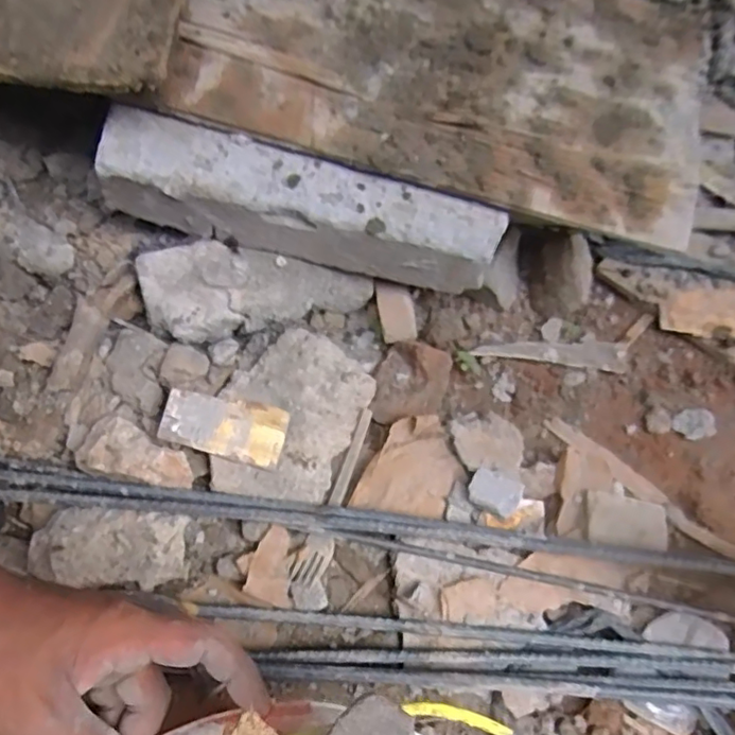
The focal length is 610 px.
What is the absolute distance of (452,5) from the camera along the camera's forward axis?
0.513m

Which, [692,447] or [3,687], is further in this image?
[692,447]

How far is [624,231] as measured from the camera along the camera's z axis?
50.5cm

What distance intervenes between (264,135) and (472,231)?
0.171 metres

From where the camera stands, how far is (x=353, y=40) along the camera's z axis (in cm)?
48.8

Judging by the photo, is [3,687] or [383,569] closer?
[3,687]

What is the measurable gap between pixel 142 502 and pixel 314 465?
0.465ft

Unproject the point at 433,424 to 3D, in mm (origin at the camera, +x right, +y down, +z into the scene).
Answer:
(54, 52, 541)

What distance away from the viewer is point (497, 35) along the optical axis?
0.517m

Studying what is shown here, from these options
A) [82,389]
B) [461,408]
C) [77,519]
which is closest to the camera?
[77,519]

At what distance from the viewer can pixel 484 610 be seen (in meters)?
0.492

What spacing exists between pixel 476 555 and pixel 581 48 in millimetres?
408

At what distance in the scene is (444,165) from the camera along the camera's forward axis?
478 mm

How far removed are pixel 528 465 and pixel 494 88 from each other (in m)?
0.307

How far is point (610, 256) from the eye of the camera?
63.1 centimetres

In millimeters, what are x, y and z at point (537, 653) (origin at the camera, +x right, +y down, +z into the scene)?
(130, 226, 482)

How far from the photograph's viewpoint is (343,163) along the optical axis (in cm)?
47.1

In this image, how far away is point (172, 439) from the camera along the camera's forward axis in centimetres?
47.0

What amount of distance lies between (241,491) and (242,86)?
305 mm

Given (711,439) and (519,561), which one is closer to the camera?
(519,561)

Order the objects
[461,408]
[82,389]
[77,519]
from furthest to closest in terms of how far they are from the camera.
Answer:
[461,408]
[82,389]
[77,519]

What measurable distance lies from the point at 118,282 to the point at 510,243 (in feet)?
1.143

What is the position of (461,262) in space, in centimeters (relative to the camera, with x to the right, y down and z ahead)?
(6.9, -7.8, 49.9)
